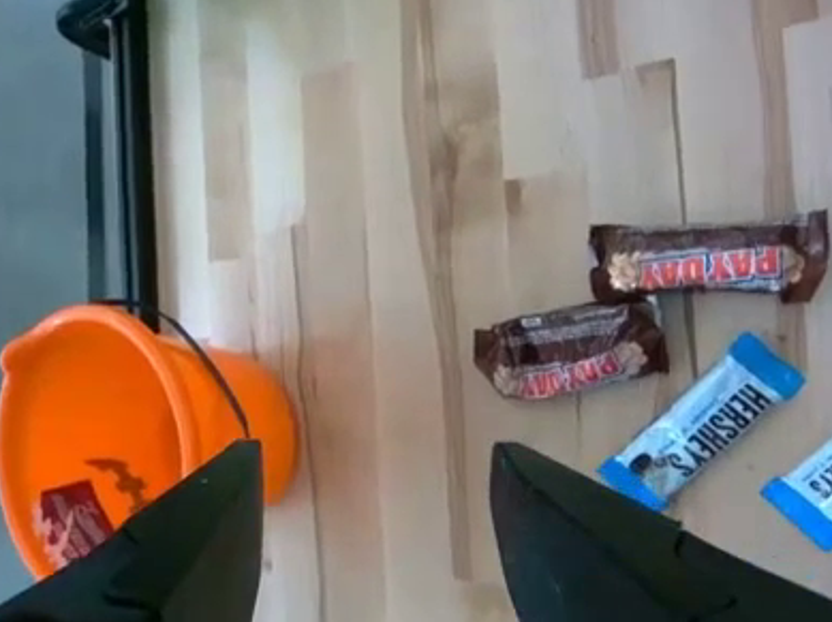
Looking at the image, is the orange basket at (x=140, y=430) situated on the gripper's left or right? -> Left.
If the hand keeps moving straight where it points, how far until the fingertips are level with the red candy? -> Around 0.269 metres.
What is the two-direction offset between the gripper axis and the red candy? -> Left: 0.163 metres; down: 0.192 metres.
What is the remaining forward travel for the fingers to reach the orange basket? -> Around 0.339 metres.
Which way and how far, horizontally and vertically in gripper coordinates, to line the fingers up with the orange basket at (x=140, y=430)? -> Left: 0.135 metres; down: 0.162 metres.
